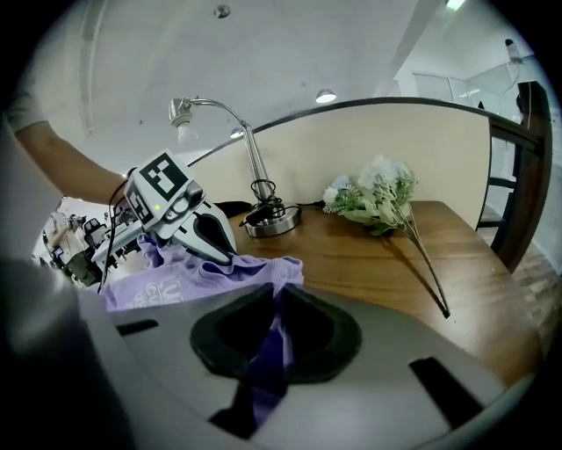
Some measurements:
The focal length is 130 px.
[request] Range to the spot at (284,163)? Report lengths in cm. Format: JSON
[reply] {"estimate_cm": 38.0}
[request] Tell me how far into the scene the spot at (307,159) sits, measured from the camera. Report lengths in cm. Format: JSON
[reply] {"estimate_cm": 34.4}
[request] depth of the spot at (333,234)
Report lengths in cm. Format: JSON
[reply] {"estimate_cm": 24.3}
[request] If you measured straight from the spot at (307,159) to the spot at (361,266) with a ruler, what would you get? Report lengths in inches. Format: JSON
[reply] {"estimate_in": 11.7}
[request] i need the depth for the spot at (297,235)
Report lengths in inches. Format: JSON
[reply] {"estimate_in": 10.6}
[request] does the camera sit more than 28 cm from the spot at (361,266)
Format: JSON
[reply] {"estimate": false}
